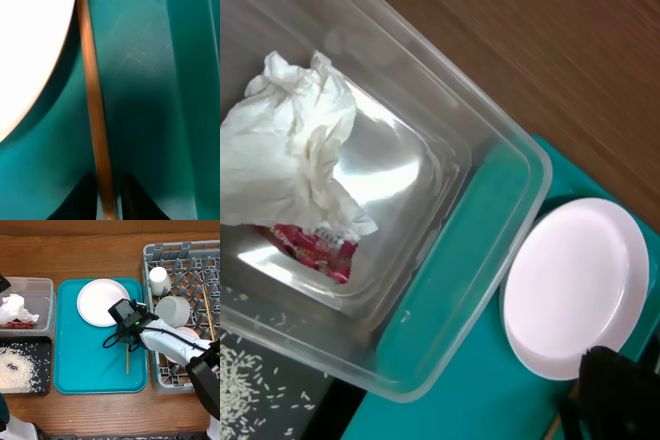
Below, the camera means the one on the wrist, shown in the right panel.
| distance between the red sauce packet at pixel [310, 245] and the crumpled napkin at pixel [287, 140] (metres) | 0.072 |
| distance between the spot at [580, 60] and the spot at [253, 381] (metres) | 0.416 |
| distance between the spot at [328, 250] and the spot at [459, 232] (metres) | 0.120 |
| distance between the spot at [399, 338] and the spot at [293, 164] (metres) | 0.182 |
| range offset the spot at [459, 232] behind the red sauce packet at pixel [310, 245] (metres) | 0.082 |
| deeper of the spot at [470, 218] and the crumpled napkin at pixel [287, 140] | spot at [470, 218] |
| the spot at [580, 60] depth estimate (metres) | 0.404 |
